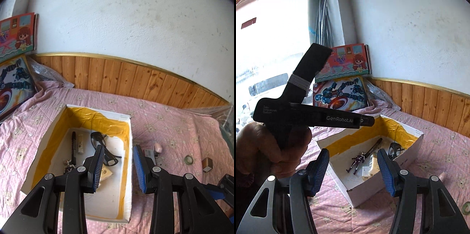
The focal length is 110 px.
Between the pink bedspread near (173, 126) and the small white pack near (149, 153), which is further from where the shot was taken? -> the pink bedspread
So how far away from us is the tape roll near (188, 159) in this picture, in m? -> 0.395 m
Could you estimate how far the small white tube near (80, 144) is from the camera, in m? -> 0.370 m
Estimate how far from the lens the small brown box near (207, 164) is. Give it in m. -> 0.332 m
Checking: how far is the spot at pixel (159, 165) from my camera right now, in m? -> 0.367 m
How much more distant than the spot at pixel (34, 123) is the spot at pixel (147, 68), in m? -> 0.183 m
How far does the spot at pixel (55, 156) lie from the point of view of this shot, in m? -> 0.303 m
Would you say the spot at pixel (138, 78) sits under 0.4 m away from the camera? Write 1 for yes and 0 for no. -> 0
